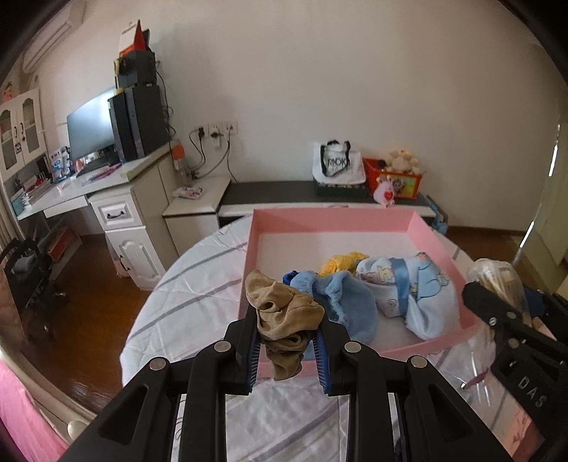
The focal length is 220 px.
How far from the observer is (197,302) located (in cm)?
32.3

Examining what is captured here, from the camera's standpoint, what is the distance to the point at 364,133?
45.42 inches

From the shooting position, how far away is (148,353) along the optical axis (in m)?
0.253

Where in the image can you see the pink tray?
(422, 231)

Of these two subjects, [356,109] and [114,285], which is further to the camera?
[114,285]

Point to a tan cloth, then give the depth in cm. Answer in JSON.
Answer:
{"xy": [284, 316], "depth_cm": 10.3}

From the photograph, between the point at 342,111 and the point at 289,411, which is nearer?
the point at 289,411

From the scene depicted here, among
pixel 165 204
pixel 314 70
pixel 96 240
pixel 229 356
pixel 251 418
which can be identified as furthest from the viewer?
pixel 96 240

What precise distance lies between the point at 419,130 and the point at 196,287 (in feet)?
4.859

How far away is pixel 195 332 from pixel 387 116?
1.395 m

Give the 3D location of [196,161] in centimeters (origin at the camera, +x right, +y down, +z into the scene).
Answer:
(-57.2, -54.5, 124.7)

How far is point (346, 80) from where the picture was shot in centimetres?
94.7

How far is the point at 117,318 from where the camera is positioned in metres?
1.092

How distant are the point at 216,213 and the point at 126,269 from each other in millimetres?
658

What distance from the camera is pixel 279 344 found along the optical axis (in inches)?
3.99

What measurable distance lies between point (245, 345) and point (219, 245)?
0.360 m

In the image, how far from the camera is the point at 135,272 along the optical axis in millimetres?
1093

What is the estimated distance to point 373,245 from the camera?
41.6cm

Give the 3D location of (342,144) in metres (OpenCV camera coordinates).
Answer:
(0.315, -0.604, 1.180)
